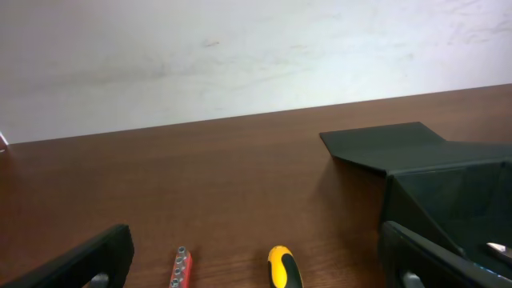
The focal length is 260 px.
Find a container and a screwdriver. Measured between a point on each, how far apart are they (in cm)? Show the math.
Container: at (448, 184), depth ≈ 27.4 cm
Screwdriver: at (285, 268), depth ≈ 23.9 cm
Difference in the image plane ≈ 19.2 cm
Depth difference = 27.4 - 23.9 = 3.5 cm
Distance = √(difference in the image plane² + depth difference²) = √(19.2² + 3.5²) = 19.5 cm
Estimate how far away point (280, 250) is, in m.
0.258
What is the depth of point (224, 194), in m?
0.389
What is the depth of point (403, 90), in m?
0.648
